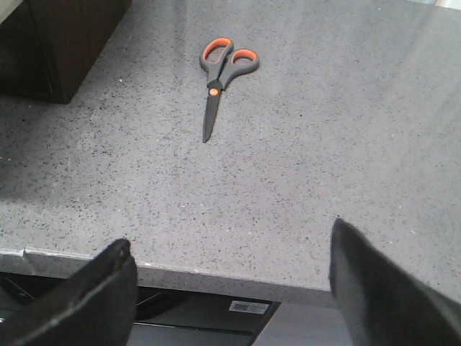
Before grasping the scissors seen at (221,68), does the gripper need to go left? Yes
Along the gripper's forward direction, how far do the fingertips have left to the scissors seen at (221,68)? Approximately 0.379 m
